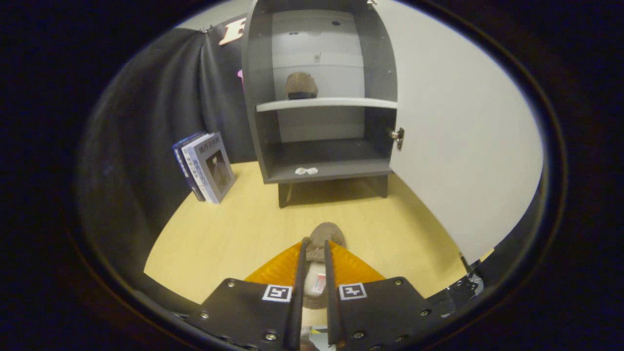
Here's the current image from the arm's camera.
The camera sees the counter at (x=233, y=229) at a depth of 17 in.
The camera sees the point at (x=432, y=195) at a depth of 10 in.
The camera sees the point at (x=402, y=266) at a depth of 12 in.
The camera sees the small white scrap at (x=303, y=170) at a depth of 18 in.
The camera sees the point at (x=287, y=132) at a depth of 26 in.
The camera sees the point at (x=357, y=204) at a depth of 20 in.
